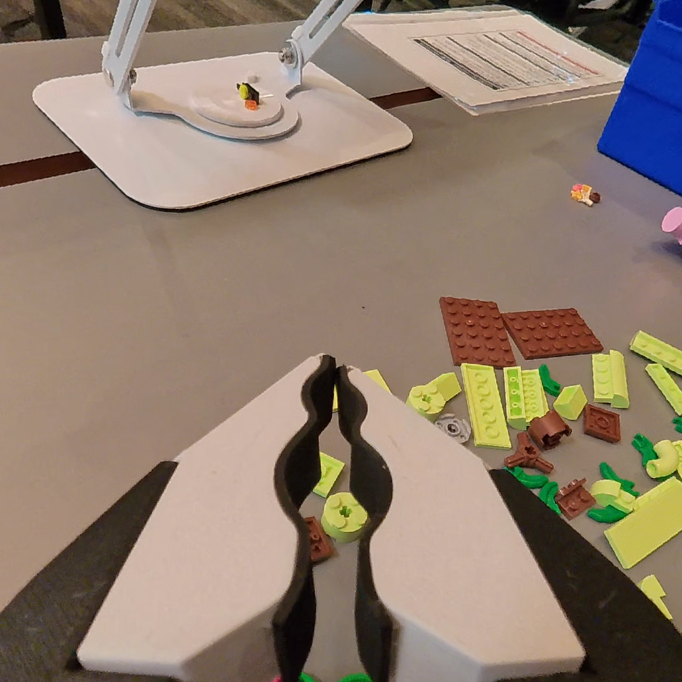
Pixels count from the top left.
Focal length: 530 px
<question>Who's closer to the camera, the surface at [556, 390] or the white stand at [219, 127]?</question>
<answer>That would be the surface at [556, 390].</answer>
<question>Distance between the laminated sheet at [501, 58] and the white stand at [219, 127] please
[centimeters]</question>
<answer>~36.2 centimeters</answer>
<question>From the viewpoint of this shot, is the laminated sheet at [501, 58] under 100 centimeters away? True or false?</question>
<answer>True</answer>
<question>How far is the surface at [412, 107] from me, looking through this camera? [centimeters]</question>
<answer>It's roughly 47.2 centimeters from the lens.</answer>
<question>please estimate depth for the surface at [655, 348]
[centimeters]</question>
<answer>Roughly 28.6 centimeters from the viewpoint.</answer>
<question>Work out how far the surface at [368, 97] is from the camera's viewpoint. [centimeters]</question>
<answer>47.2 centimeters or so.</answer>
